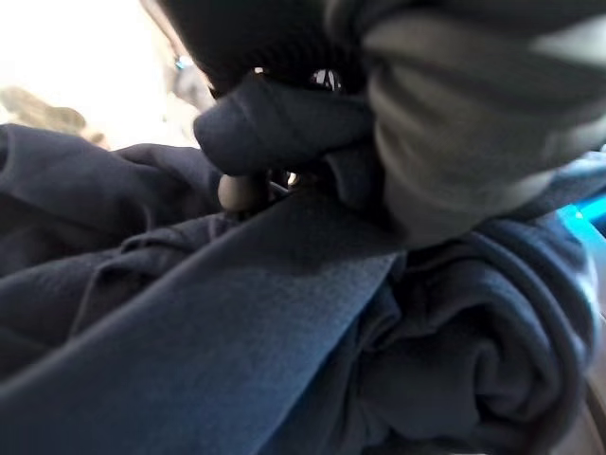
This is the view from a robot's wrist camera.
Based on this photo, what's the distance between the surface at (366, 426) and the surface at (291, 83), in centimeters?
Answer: approx. 9.8cm
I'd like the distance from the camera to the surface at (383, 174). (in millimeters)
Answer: approx. 74mm
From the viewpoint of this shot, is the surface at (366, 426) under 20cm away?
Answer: yes
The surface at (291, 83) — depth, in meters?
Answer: approx. 0.078m
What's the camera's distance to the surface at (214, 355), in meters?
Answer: approx. 0.062m
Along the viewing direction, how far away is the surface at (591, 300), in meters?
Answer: approx. 0.080m
